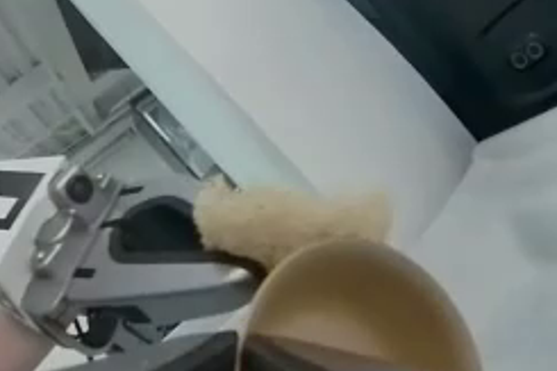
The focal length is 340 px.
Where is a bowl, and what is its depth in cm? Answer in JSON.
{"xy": [371, 310], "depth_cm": 14.1}
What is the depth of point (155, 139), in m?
2.40
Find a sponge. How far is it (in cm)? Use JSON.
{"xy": [287, 212], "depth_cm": 12.7}
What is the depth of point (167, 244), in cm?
21.1
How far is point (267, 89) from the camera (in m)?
0.38
